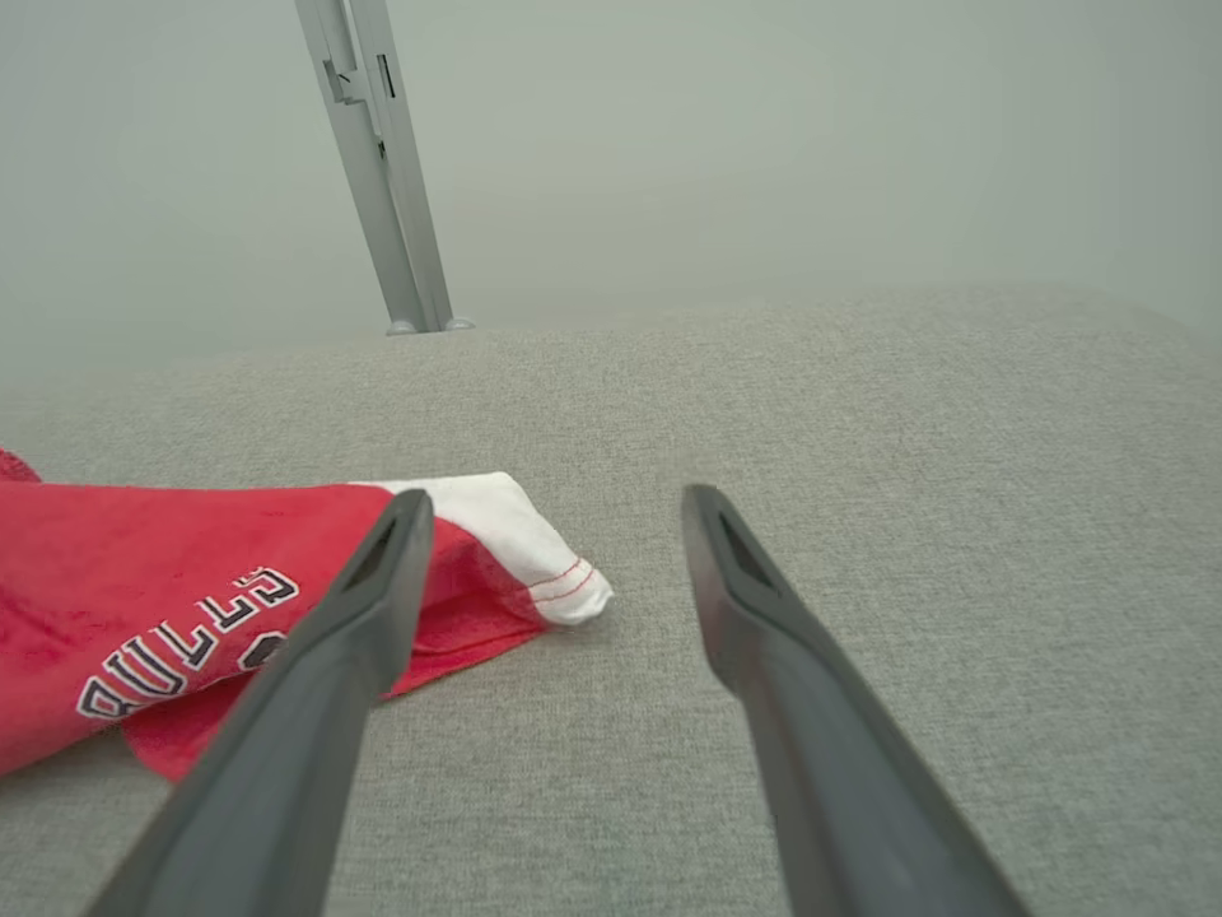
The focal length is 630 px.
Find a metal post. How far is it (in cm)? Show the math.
Pixel: (374, 166)
Opposite edges: (346, 173), (418, 154)
Apparent size = √((418 - 346)² + (173 - 154)²) = 74 px
Real size ≈ 7.7 cm
Distance = focal length × real size / apparent size = 630 × 7.7 / 74 = 65.6 cm
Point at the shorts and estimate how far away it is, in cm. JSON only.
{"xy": [37, 613], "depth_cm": 19.6}
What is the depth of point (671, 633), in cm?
20.1
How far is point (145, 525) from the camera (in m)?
0.211
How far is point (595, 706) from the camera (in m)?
0.186
